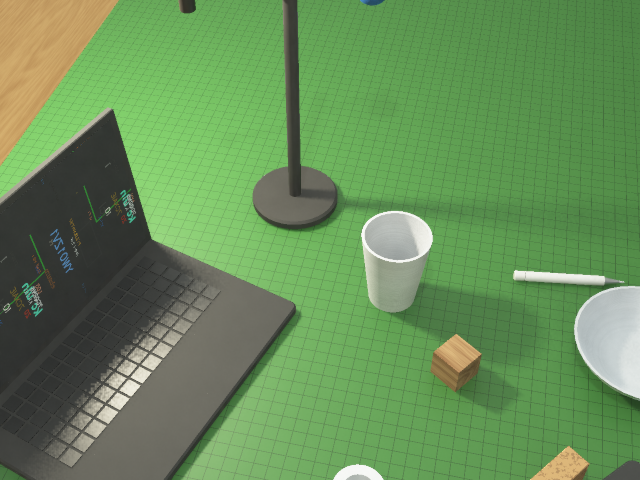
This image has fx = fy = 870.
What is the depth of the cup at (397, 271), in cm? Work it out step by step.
Real span ~ 11.6 cm
Endpoints: (397, 211), (397, 311)
Span in the image = 311 - 211 = 100 px
Depth = focal length * real span / span in the image = 870 * 11.6 / 100 = 100.9 cm
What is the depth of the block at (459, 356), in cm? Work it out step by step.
Real span ~ 4.9 cm
Endpoints: (441, 379), (470, 345)
Span in the image = sqrt((470 - 441)**2 + (379 - 345)**2) = 45 px
Depth = focal length * real span / span in the image = 870 * 4.9 / 45 = 94.7 cm
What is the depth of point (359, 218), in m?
1.12
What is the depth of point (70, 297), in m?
0.98
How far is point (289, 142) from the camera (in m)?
1.07
